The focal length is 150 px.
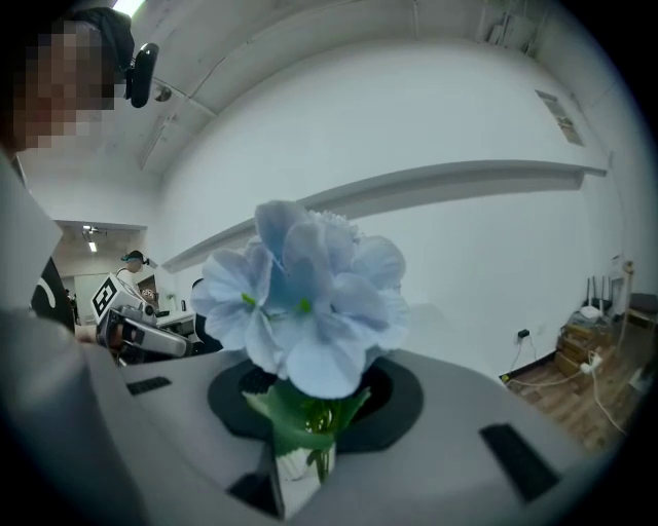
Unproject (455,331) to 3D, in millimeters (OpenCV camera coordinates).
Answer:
(489, 255, 433)

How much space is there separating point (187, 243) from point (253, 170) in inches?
43.30

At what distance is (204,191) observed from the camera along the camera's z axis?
4.034 feet

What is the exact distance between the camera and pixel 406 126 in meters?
0.635

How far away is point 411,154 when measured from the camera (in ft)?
2.100

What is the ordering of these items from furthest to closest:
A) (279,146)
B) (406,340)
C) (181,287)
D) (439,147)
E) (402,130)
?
(181,287) → (279,146) → (402,130) → (439,147) → (406,340)

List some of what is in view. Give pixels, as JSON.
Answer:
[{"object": "blue blooms", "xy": [309, 308]}]

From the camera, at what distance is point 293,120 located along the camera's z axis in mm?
877

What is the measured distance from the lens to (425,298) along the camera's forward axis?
0.776m

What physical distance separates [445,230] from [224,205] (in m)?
1.554

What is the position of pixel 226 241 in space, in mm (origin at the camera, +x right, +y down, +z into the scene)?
(-874, -181, 1304)

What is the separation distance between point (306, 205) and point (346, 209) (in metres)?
0.257

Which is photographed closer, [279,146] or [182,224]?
[279,146]

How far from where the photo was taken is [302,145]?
854 mm

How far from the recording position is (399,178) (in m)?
0.739

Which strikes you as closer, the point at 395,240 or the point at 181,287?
the point at 395,240

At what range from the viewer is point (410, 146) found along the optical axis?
639mm

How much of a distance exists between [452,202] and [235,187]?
148.2 centimetres
